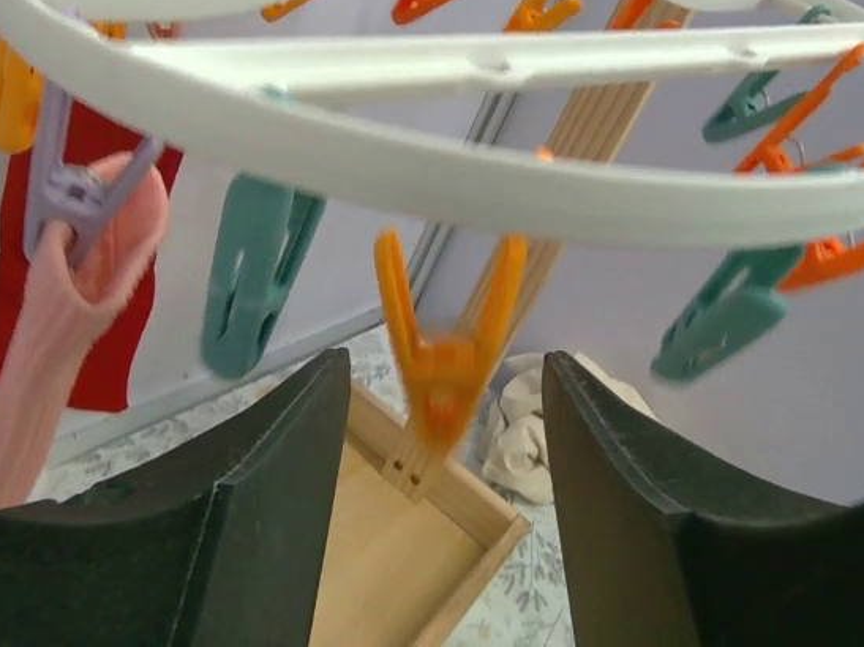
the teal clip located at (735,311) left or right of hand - right
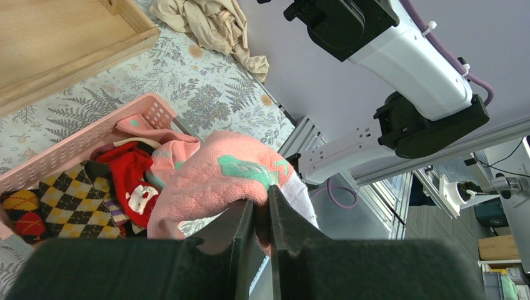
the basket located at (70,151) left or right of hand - left
